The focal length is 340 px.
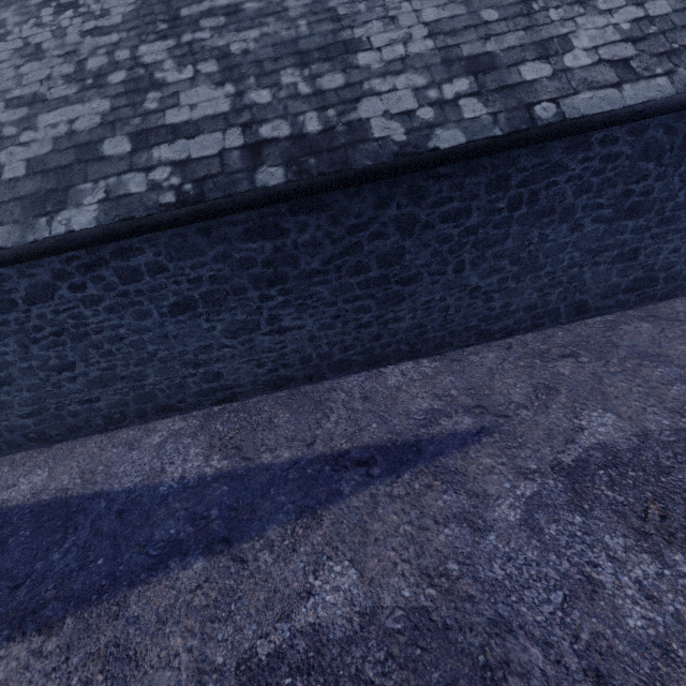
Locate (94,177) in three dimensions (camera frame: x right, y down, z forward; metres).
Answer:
(-2.88, -1.92, 3.98)

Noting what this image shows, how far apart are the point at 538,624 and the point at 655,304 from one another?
5.34m

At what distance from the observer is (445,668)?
2445 millimetres

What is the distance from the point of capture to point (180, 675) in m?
2.70

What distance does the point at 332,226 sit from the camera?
4.27 meters

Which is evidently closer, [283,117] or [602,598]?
[602,598]

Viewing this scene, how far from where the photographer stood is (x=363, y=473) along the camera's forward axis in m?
3.92

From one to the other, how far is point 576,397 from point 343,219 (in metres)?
3.62

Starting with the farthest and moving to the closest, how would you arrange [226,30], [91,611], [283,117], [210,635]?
[226,30]
[283,117]
[91,611]
[210,635]

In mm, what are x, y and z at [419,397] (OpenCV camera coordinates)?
(1065, 752, 4766)

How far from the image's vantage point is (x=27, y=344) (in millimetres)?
4547

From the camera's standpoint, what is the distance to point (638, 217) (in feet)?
15.5

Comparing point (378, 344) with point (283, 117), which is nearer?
point (283, 117)

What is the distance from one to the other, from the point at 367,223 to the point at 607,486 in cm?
377

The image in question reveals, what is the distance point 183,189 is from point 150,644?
4.40 metres

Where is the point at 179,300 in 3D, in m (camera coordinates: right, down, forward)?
(-2.15, -0.56, 4.50)

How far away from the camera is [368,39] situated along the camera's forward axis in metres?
4.29

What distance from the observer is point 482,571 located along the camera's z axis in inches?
114

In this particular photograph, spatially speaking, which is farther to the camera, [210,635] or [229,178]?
[229,178]

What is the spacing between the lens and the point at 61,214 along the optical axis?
3.86 metres

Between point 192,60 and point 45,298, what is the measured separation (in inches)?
139

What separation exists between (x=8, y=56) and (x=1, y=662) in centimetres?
710

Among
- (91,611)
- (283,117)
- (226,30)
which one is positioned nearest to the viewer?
(91,611)
